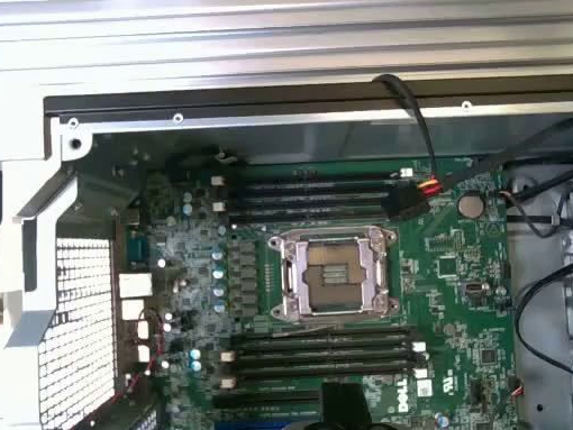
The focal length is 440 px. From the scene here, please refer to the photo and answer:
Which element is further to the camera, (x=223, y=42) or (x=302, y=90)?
(x=223, y=42)

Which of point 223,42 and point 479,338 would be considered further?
point 223,42

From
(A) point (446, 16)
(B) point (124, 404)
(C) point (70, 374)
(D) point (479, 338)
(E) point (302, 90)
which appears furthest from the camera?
(A) point (446, 16)

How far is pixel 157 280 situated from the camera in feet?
1.164

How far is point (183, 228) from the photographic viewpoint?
36.6 cm

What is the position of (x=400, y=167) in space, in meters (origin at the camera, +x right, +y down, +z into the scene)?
(0.092, -0.038, 0.352)

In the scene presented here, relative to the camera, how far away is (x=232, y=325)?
1.174 ft

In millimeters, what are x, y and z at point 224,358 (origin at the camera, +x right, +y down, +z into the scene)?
(-47, 110, 337)

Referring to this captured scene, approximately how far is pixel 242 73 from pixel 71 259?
0.696 ft

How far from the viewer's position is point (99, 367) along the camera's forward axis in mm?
301

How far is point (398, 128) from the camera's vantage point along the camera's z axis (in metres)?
0.274

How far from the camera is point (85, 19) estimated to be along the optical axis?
402 millimetres

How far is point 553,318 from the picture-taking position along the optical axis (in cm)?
35.6

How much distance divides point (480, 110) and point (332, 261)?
18.0 centimetres

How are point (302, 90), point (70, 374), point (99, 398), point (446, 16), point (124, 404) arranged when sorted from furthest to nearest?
point (446, 16)
point (124, 404)
point (99, 398)
point (70, 374)
point (302, 90)

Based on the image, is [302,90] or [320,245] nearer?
[302,90]

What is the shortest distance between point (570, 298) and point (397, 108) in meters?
0.267

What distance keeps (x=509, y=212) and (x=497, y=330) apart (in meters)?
0.098

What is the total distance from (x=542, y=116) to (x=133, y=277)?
28.6cm

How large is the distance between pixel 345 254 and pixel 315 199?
5.1cm

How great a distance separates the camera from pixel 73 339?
0.870ft

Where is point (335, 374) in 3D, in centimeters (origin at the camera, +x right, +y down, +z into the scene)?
(3.9, 12.8, 34.9)

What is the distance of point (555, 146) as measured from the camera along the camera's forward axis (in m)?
0.312
